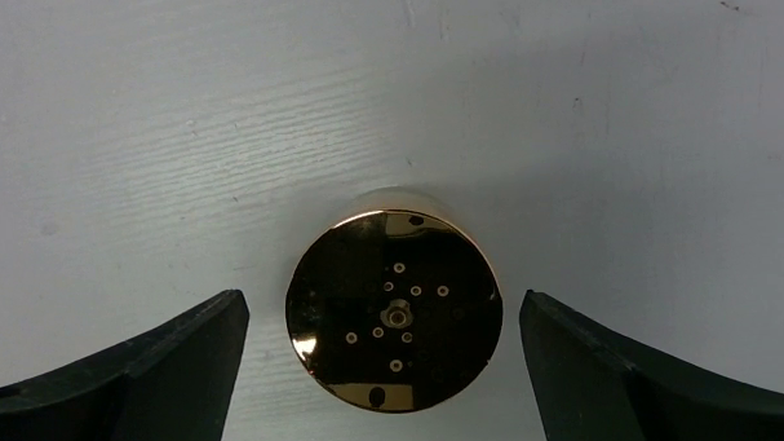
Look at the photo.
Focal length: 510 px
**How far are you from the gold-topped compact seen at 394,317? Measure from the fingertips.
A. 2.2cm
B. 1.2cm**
A. 2.2cm

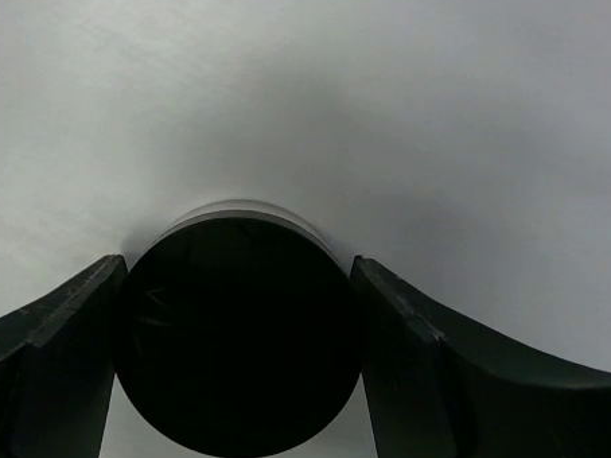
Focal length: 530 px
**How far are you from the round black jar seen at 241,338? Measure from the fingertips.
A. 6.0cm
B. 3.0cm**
B. 3.0cm

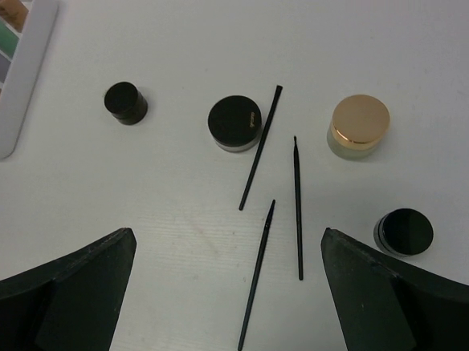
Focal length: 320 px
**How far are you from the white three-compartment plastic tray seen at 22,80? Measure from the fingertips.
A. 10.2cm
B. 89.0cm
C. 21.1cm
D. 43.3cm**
D. 43.3cm

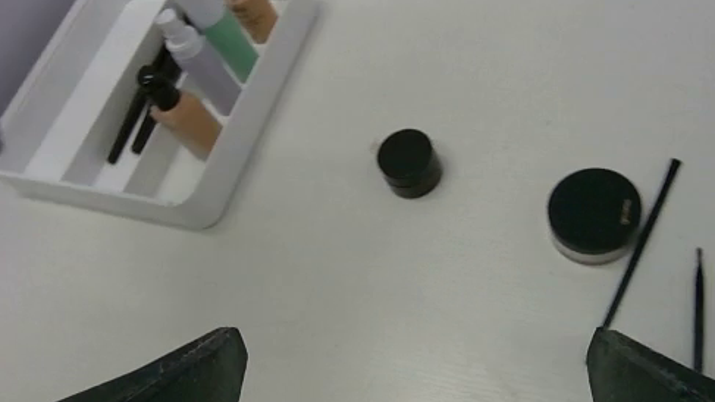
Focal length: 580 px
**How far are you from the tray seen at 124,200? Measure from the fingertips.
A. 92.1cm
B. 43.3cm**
B. 43.3cm

